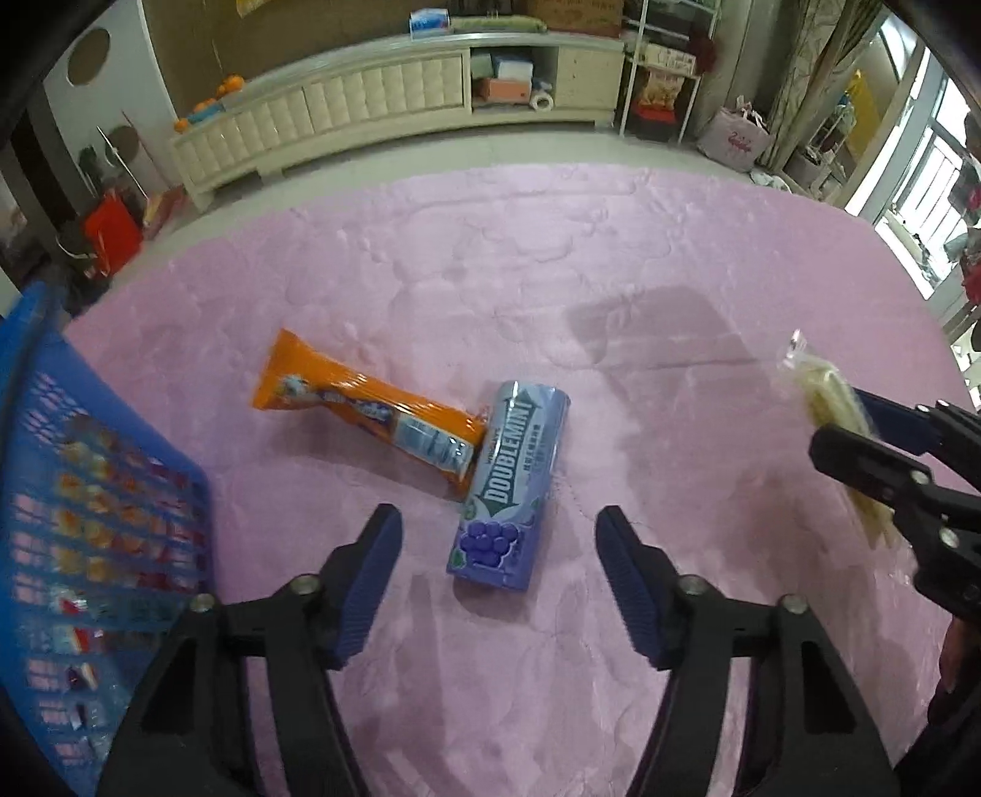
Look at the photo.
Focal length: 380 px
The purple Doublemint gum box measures 27mm across.
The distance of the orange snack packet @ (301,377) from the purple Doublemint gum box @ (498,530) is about 102mm.
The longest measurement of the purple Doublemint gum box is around 76mm.
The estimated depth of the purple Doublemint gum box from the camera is 126mm.
